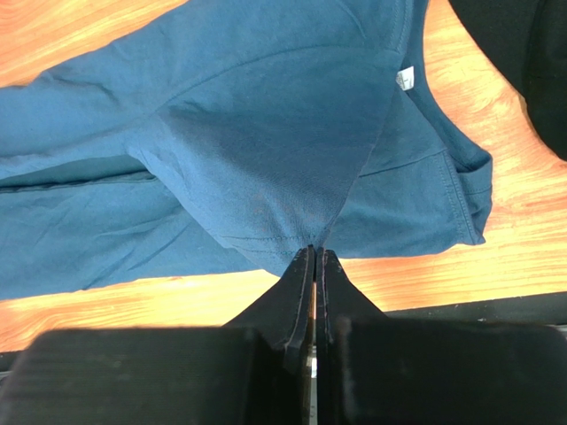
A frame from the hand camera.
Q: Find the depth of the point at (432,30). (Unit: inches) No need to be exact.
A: 10 inches from the camera.
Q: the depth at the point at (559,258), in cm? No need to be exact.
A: 27 centimeters.
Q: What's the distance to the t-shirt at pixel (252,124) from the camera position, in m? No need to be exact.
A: 0.30 meters or so.
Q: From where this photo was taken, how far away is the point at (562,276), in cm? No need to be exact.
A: Estimated at 27 centimeters.
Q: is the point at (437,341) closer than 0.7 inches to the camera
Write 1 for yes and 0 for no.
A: 0
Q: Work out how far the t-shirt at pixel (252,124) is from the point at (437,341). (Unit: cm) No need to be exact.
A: Close to 28 centimeters.
